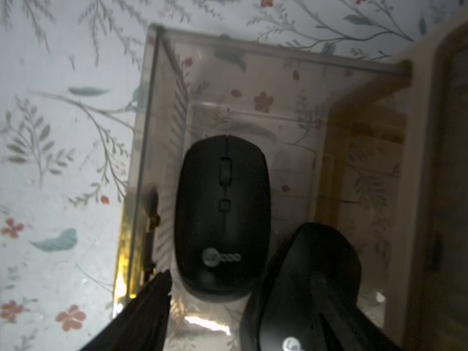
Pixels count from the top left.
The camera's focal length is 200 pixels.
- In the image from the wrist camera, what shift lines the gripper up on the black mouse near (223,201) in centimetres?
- Left by 1.3 cm, up by 2.2 cm.
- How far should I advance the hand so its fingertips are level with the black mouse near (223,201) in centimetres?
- 3.4 cm.
